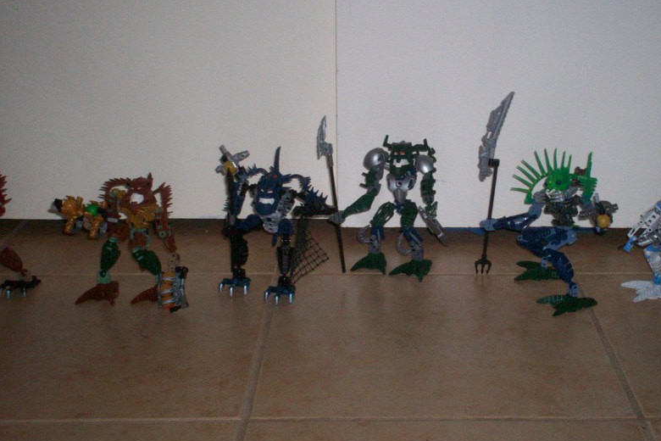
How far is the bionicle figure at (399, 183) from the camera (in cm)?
138.9
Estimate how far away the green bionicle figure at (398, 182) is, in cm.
138.9
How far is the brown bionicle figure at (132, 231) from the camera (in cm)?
129.5
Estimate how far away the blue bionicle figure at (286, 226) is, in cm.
131.0
